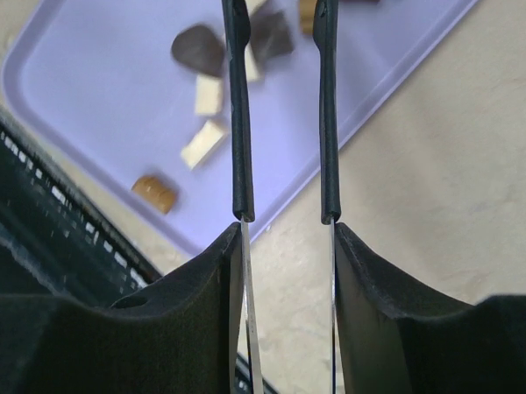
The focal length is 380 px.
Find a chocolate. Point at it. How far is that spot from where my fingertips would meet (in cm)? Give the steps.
Where the fingertips would meet: pixel (288, 229), depth ≈ 15.0 cm
Chocolate: pixel (196, 50), depth ≈ 24.8 cm
Forward = object depth - fingertip depth = 24.8 - 15.0 = 9.8 cm
Right of the fingertips ≈ -6.1 cm
Down from the fingertips ≈ -10.7 cm
Total distance = √(forward² + right² + down²) = √(9.8² + (-6.1)² + (-10.7)²) = 15.7 cm
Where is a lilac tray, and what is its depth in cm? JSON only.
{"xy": [98, 89], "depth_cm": 28.0}
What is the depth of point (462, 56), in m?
0.26
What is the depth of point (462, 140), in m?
0.28
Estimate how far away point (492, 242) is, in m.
0.29
